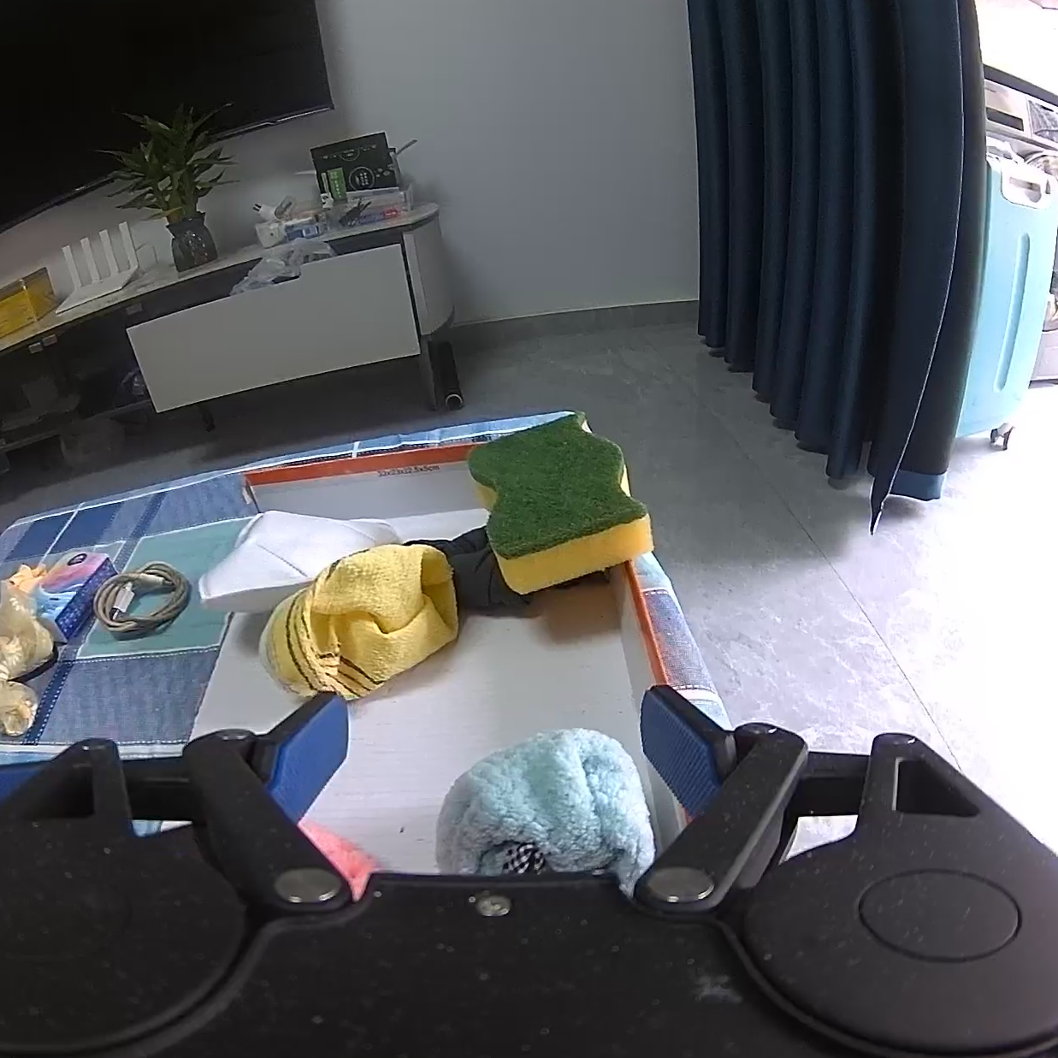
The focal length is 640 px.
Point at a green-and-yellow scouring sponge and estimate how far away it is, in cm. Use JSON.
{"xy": [553, 482], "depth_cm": 29.1}
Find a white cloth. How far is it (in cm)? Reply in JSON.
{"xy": [277, 552], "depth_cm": 31.5}
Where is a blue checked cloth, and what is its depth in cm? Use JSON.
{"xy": [135, 694], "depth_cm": 31.6}
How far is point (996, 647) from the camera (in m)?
0.682
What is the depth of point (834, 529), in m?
0.915
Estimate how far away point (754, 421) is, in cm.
121.1
